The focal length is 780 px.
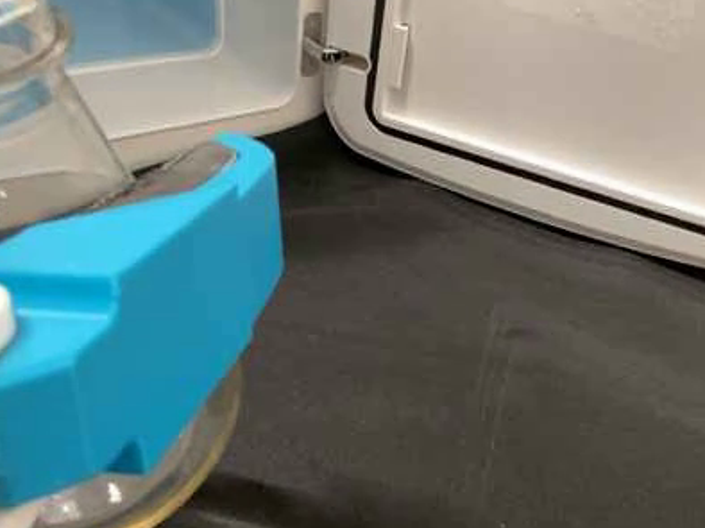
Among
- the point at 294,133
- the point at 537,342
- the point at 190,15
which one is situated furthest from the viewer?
the point at 190,15

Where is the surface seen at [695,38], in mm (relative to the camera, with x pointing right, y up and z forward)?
(155, 103, 343)

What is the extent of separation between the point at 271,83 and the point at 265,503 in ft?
0.869

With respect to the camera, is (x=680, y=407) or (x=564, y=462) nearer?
(x=564, y=462)

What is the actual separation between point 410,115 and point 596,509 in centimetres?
24.1

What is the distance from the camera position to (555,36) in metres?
0.374

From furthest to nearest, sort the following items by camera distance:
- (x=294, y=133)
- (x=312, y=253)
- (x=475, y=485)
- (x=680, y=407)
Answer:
1. (x=294, y=133)
2. (x=312, y=253)
3. (x=680, y=407)
4. (x=475, y=485)

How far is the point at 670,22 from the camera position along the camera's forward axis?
1.133 feet

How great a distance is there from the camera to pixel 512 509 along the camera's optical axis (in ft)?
0.892

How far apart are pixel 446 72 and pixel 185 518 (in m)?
0.258

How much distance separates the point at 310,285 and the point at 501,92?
143 millimetres

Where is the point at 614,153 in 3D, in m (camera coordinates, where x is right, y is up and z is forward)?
(0.133, 0.057, 0.386)

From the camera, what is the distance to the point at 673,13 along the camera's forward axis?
0.343 meters

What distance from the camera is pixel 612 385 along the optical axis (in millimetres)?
324

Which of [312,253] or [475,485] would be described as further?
[312,253]

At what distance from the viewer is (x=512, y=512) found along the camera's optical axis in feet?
0.887

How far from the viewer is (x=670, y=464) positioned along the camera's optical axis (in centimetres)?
29.0

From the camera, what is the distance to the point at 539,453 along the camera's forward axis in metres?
0.292

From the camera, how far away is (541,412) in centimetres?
31.0

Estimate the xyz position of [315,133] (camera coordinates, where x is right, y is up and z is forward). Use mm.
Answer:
(-22, 78, 471)

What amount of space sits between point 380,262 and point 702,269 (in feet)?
0.558

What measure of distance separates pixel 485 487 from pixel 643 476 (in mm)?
61

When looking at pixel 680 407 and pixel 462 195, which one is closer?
pixel 680 407
